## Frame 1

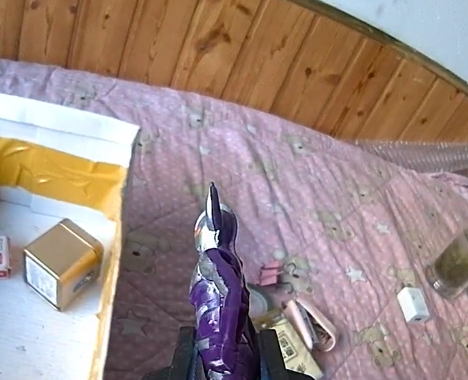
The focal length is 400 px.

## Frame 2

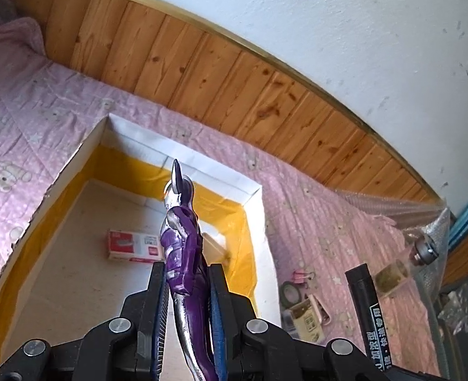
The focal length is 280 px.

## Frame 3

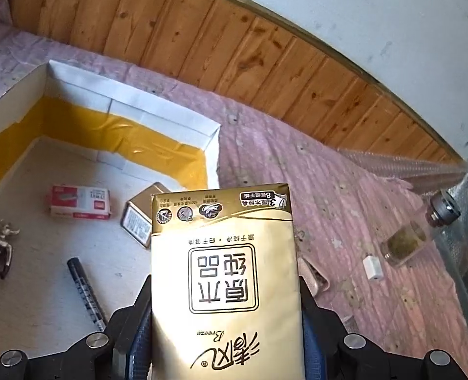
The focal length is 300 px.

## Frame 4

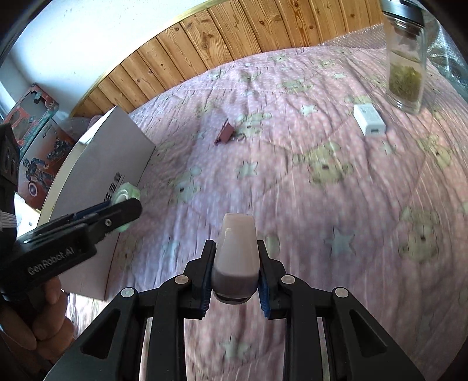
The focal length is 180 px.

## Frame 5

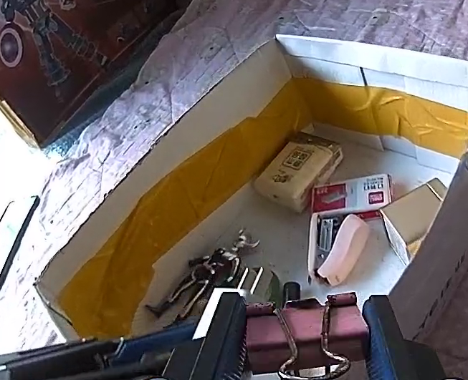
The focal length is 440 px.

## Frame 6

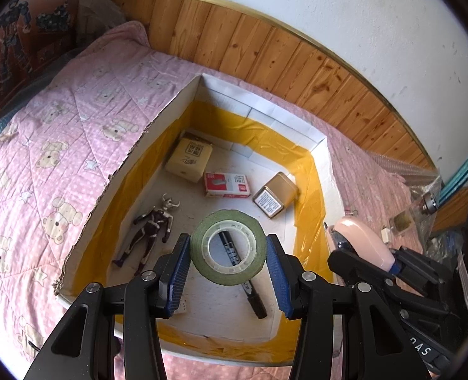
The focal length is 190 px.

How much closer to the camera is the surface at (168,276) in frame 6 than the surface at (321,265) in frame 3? 37.6 cm
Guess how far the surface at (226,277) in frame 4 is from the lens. 8.1 cm
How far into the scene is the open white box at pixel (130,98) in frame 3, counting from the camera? 31.2 cm
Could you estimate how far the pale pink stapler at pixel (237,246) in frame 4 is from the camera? 9.7 cm
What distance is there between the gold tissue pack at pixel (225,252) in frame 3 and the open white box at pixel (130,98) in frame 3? 27.1 cm
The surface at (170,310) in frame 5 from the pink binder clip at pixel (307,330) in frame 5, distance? 29.9 cm
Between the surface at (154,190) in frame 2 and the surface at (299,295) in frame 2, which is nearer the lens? The surface at (154,190) in frame 2
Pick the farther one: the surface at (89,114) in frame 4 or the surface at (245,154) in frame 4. The surface at (89,114) in frame 4
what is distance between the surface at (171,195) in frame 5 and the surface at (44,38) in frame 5 54.8 cm
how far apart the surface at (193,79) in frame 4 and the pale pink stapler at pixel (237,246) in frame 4 56.1 cm
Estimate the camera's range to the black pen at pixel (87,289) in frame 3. 24.5 cm
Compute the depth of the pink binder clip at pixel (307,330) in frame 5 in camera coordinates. 10.9 cm
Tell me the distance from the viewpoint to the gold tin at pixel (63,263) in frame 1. 27.7 cm
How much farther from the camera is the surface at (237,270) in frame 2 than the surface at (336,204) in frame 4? 19.6 cm
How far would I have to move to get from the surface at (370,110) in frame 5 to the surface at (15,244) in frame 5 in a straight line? 51.9 cm
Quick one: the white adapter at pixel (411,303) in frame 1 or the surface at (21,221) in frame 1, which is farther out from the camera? The white adapter at pixel (411,303) in frame 1
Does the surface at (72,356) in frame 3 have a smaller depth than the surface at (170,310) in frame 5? Yes
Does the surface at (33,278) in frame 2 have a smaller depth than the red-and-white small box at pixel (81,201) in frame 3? Yes
